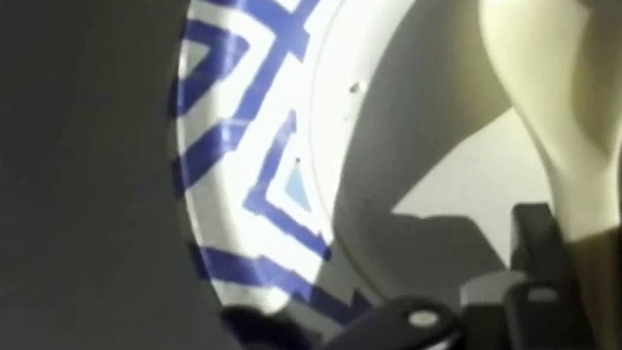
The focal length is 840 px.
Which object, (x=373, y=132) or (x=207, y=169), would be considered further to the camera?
(x=373, y=132)

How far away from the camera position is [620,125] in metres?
0.16

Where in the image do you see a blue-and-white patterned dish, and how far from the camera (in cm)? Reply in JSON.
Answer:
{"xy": [263, 9], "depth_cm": 14.9}

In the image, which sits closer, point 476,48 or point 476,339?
point 476,339

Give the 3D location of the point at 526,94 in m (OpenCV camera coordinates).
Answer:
(0.044, -0.016, 0.168)

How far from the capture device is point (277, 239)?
0.508 ft

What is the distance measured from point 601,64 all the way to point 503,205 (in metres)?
0.04

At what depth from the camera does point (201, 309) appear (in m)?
0.18

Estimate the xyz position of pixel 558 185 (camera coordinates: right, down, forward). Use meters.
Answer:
(0.049, 0.002, 0.161)

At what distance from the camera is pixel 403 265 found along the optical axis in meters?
0.18

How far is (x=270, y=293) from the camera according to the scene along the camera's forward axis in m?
0.15

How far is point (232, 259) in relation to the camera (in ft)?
0.47

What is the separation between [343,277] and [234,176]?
37 mm

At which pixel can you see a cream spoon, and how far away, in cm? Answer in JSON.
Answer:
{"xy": [566, 21], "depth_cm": 17.2}

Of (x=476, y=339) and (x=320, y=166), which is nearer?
(x=476, y=339)

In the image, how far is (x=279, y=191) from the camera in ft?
0.52

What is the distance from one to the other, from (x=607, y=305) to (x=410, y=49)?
0.07 metres

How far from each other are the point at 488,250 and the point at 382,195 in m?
0.03

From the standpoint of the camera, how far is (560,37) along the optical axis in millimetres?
171
